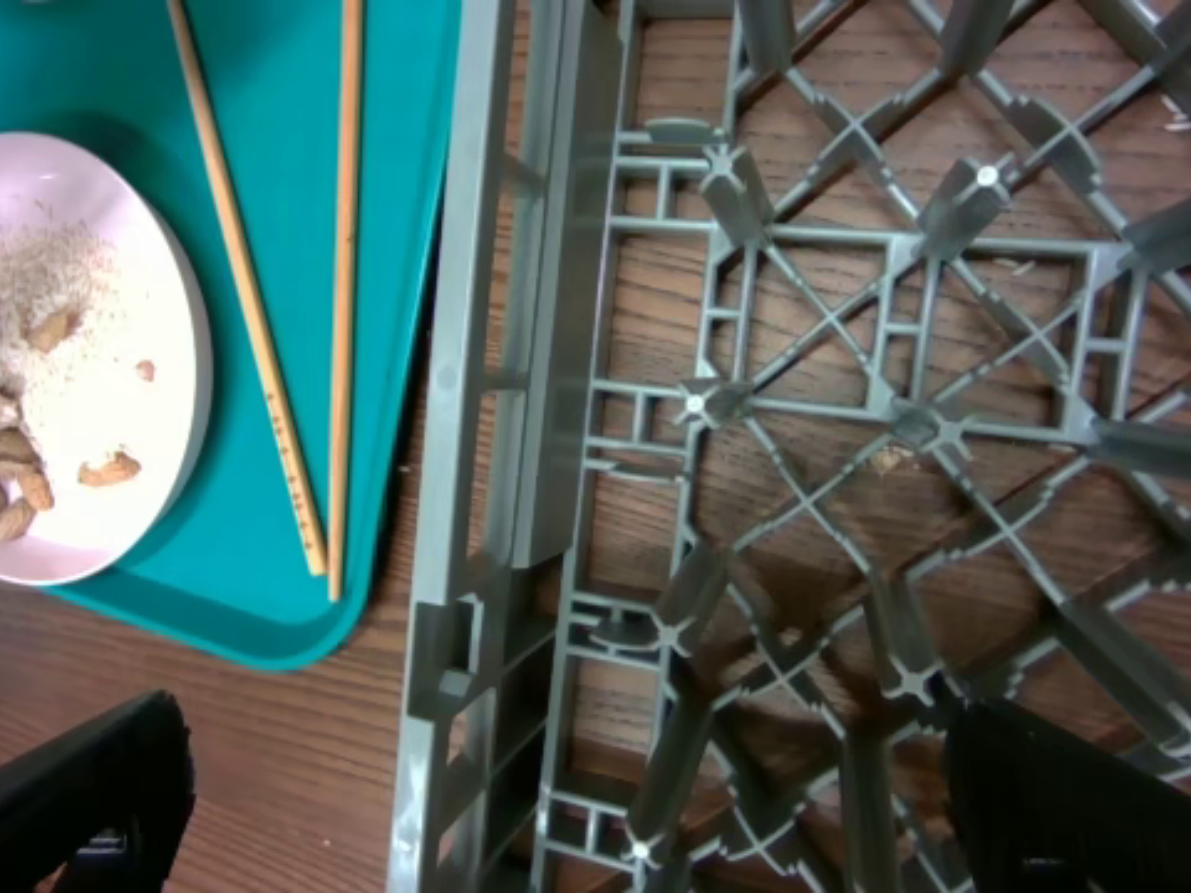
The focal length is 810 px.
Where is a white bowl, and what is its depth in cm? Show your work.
Location: (26, 174)
Edge pixels: (37, 135), (37, 584)
Size in pixels = 584 - 135 = 449 px
Physical size ≈ 18.7 cm
Distance = focal length * physical size / size in pixels = 810 * 18.7 / 449 = 33.7 cm
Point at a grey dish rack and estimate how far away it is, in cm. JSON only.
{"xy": [502, 817], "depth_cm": 25.3}
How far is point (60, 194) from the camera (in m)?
0.34
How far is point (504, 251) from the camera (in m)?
0.29
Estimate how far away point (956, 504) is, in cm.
24.5
